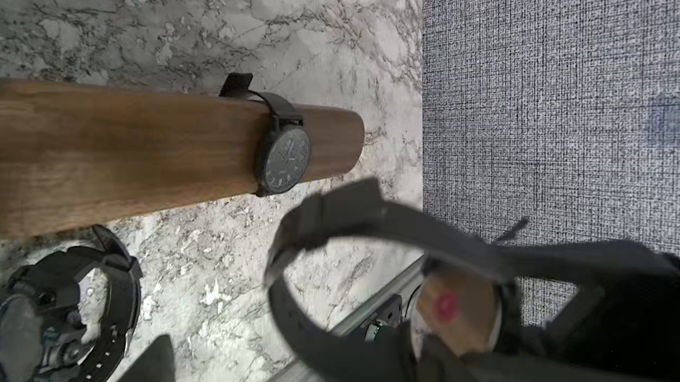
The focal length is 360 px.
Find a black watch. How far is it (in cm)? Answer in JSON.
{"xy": [44, 372], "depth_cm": 14.6}
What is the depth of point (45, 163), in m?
0.114
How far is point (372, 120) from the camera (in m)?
0.481
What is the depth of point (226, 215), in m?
0.284
